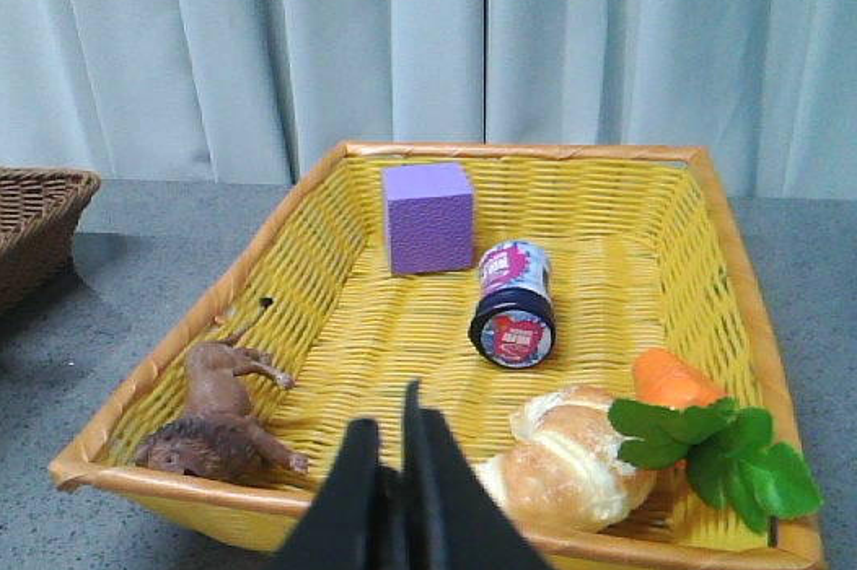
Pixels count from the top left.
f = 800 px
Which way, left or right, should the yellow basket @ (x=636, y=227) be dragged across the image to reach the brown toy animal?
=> left
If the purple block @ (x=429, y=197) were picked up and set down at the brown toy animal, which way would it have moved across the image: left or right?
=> left
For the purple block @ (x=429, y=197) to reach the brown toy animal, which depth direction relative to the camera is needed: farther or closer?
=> closer
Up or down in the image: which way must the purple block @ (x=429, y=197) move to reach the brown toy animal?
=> down
